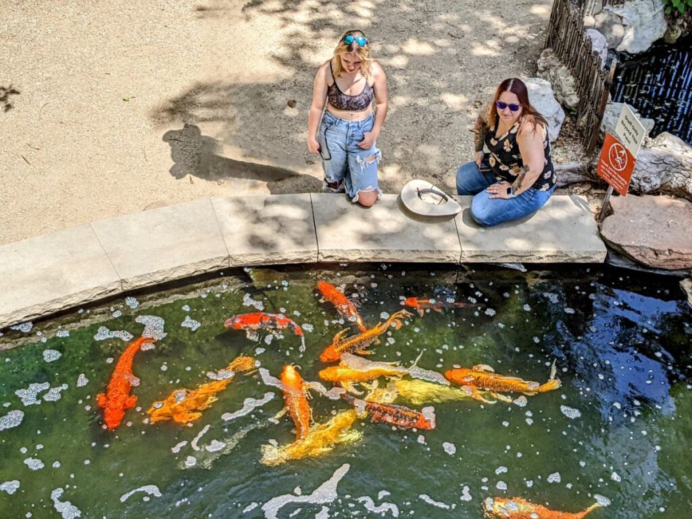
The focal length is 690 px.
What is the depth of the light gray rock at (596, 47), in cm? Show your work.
Edge pixels: (588, 28), (603, 65)
Physical size: about 37.9 cm
Size in pixels = sqrt((603 - 588)^2 + (65 - 28)^2) = 40 px
Distance = focal length * physical size / size in pixels = 690 * 37.9 / 40 = 653.8 cm
